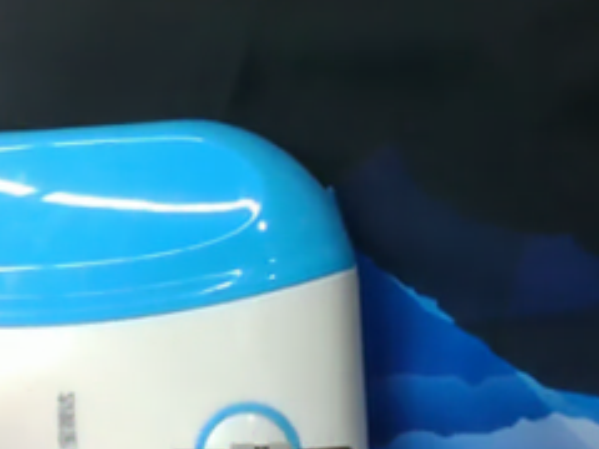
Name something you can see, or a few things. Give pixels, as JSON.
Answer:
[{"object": "button", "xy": [220, 435]}]

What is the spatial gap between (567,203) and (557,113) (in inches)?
0.97

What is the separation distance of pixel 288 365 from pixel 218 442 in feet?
0.09

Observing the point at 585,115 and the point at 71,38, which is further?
the point at 71,38

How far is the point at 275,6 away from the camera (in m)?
0.32

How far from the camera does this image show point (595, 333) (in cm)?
30.6

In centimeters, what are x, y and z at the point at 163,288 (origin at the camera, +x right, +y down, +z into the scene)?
(-3.5, 1.6, 29.4)

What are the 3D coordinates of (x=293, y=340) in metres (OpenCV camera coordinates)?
(-0.002, 0.030, 0.293)

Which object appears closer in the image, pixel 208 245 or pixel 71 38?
pixel 208 245

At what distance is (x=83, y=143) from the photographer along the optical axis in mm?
305

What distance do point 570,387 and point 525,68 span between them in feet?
0.29

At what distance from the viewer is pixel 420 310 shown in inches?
12.31

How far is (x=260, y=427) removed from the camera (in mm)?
290

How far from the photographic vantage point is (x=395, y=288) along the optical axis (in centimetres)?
31.4

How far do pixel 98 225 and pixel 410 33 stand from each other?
0.332 feet

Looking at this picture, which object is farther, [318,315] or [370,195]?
[370,195]

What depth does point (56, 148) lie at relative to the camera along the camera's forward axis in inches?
12.05

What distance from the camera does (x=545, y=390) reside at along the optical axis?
30.8cm
